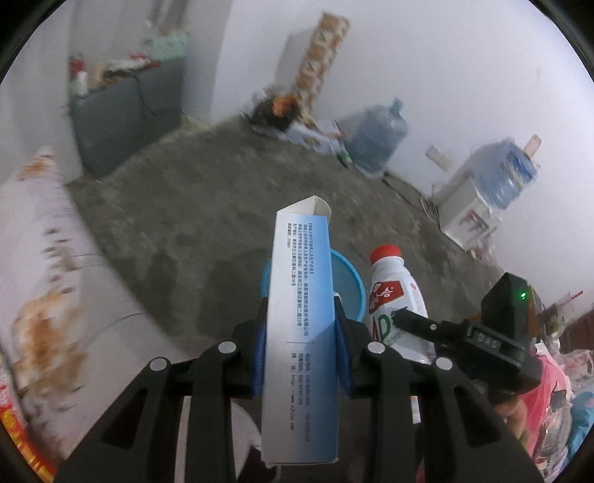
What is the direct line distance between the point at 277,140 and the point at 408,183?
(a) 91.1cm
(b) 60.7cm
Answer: a
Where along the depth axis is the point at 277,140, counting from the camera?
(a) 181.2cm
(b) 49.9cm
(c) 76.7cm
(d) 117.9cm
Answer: d
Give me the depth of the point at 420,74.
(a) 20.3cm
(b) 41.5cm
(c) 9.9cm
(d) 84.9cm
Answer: d
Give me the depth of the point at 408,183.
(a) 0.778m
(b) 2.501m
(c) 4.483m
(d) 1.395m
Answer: d
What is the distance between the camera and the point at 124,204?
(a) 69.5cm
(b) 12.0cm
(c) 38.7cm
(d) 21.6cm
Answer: a
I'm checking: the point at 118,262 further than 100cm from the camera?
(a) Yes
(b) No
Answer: b
